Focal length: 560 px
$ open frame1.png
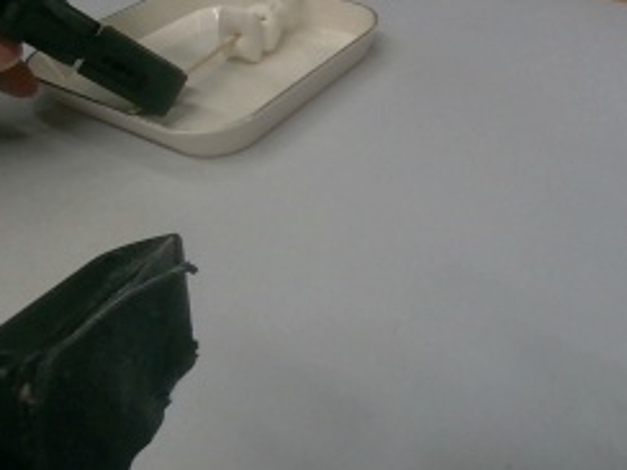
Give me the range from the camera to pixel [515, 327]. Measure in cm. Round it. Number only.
18
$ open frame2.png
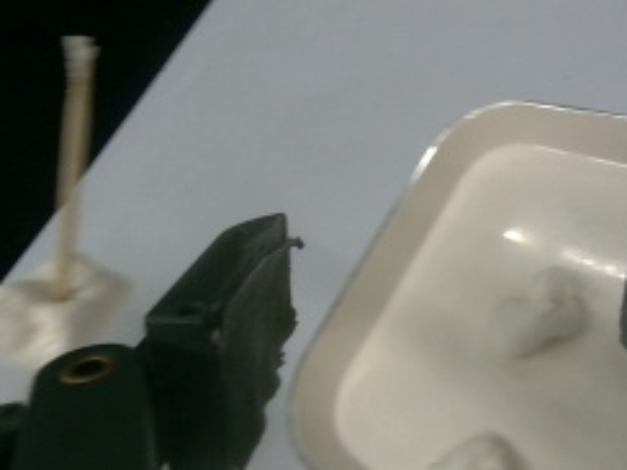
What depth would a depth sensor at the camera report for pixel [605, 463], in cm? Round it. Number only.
14
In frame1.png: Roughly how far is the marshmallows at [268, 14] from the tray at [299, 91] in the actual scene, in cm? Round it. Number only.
9
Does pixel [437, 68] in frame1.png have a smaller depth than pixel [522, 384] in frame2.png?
no
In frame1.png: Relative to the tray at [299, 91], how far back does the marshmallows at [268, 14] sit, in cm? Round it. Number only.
6
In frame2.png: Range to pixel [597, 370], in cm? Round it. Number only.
16
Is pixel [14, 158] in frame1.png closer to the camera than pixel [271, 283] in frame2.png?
no
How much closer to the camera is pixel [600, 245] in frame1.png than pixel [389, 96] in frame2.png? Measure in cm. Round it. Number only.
8
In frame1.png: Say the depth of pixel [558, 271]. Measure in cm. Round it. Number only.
19
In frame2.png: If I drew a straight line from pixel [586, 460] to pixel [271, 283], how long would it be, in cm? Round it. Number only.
12
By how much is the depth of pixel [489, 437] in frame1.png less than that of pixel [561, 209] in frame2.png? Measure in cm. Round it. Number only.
3
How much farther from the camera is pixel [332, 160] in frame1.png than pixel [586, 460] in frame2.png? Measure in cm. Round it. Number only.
11
